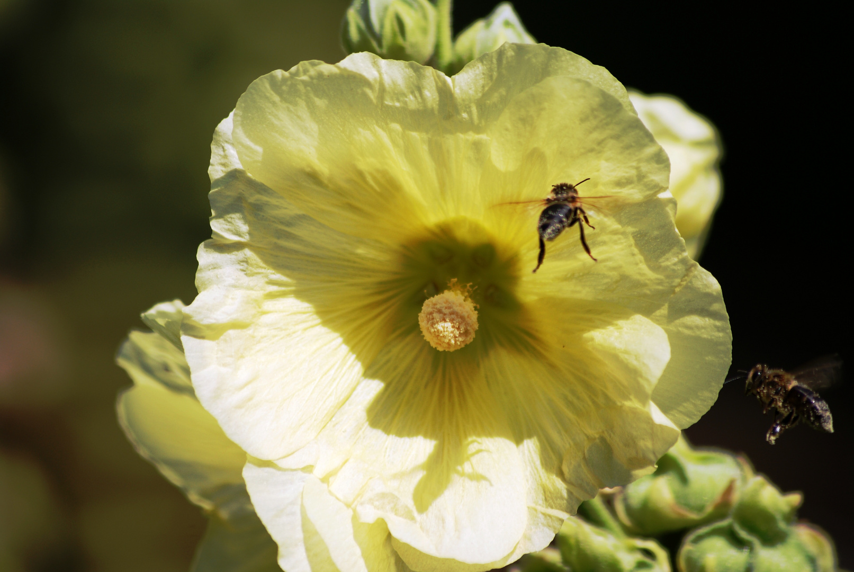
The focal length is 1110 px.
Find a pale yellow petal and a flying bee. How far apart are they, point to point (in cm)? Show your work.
Pale yellow petal: at (175, 421), depth ~ 17.5 cm
Flying bee: at (793, 394), depth ~ 16.7 cm
Offset across the image ~ 9.5 cm
Depth offset = 17.5 - 16.7 = 0.8 cm
Total distance = sqrt(offset across the image**2 + depth offset**2) = sqrt(9.5**2 + 0.8**2) = 9.5 cm
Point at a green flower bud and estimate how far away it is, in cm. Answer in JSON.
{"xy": [681, 490], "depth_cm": 16.6}
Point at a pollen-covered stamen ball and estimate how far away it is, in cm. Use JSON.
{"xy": [448, 320], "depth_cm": 16.4}
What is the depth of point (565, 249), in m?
0.151
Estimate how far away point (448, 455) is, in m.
0.159
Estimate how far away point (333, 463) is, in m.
0.156
